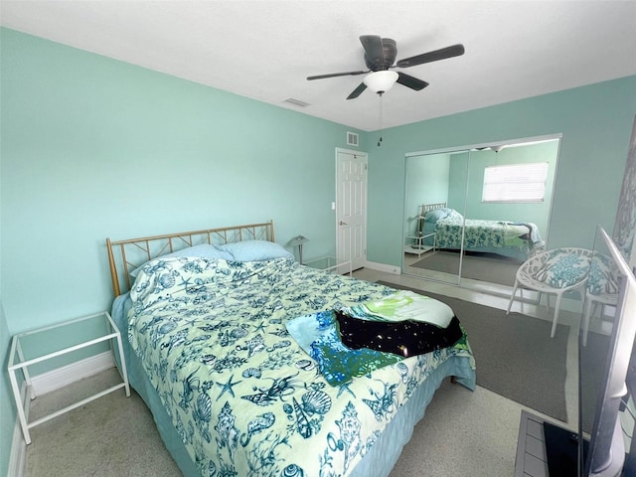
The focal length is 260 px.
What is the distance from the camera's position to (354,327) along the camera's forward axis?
1.55 m

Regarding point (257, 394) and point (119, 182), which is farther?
point (119, 182)

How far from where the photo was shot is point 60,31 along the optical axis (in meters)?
1.75

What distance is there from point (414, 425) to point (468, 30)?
2685 mm

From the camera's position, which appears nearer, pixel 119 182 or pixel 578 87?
pixel 119 182

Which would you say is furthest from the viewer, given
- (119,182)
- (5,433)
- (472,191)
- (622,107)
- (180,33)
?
(472,191)

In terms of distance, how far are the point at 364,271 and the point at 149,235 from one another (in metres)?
3.53

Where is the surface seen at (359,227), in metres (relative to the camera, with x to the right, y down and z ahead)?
(0.78, -0.22, 4.86)

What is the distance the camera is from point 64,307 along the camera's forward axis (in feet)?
6.65

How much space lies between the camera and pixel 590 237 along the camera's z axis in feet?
9.57

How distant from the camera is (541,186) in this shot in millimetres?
3283

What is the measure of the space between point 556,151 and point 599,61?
3.48 ft

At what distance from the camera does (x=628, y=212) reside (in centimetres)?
214

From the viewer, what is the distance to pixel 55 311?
1996 mm

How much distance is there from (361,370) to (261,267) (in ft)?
5.32

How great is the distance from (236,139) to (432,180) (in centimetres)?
310

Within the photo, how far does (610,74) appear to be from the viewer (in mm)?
2498

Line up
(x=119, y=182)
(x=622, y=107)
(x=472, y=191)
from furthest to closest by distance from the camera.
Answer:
(x=472, y=191)
(x=622, y=107)
(x=119, y=182)

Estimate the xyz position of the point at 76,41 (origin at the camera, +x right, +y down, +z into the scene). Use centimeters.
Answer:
(-176, -144, 186)

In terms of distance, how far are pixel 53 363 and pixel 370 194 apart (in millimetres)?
4577

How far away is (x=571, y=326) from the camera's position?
9.18 ft

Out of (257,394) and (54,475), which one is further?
(54,475)

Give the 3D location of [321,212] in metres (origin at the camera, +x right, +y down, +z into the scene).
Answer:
(0.06, -0.42, 4.07)
